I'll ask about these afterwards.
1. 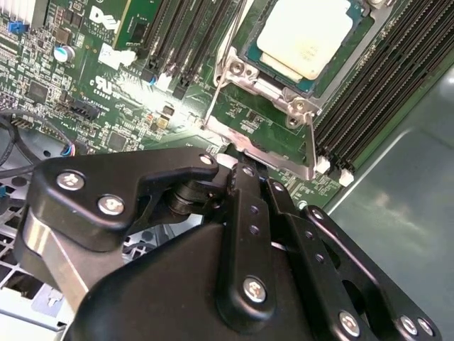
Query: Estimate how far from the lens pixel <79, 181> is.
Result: 7.1 centimetres
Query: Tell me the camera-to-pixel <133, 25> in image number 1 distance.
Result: 14.2 centimetres
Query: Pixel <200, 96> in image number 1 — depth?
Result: 18.4 centimetres
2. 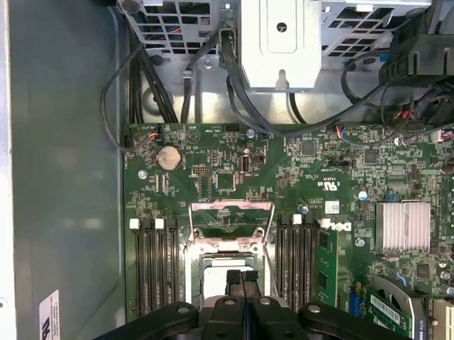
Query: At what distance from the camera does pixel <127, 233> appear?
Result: 24.4 centimetres
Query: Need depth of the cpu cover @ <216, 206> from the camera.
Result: 24.6 centimetres
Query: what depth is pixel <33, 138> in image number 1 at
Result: 21.5 centimetres
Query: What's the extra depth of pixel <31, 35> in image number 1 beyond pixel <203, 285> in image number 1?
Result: 10.4 centimetres
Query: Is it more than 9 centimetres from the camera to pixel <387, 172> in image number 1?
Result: yes
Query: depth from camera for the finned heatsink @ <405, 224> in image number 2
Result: 24.8 centimetres
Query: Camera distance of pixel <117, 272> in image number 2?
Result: 23.6 centimetres
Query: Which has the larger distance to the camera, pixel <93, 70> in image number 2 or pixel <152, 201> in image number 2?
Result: pixel <152, 201> in image number 2
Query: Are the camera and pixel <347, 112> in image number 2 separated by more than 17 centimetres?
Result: yes
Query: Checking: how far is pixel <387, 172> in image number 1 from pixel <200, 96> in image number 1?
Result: 13.2 centimetres
